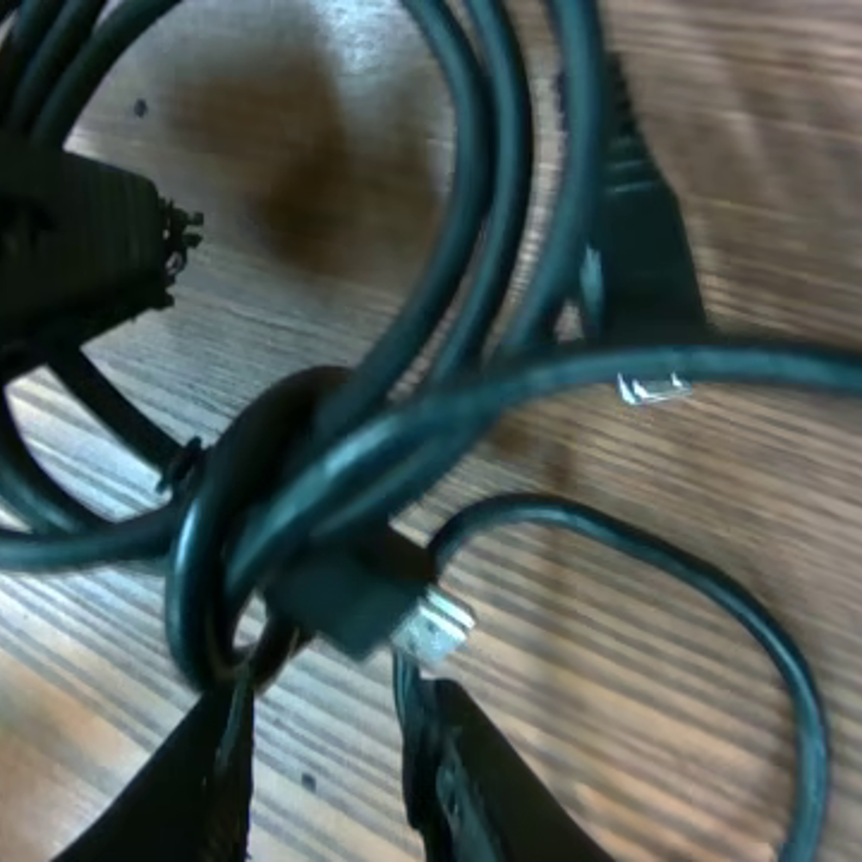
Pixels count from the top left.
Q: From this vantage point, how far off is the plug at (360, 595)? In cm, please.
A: around 11.1 cm
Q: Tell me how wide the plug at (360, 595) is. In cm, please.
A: around 2.0 cm
